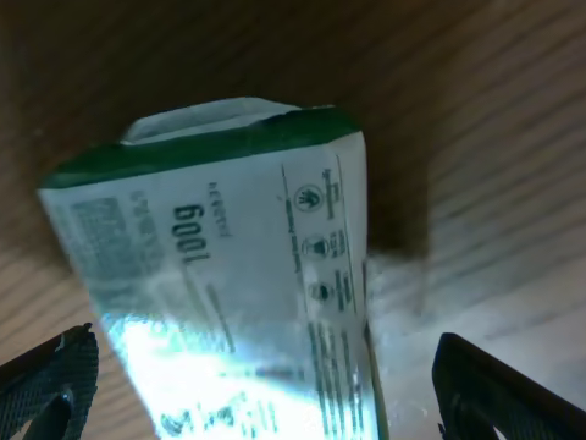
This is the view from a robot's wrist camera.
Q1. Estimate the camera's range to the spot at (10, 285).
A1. 10.5 centimetres

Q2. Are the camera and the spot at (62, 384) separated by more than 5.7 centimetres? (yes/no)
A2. yes

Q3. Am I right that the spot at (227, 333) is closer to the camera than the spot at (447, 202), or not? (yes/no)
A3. yes

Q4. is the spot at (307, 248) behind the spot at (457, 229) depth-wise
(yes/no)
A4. no

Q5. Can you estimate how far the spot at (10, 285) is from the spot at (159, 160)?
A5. 7.6 centimetres

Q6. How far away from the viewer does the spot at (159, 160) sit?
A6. 6.5 centimetres

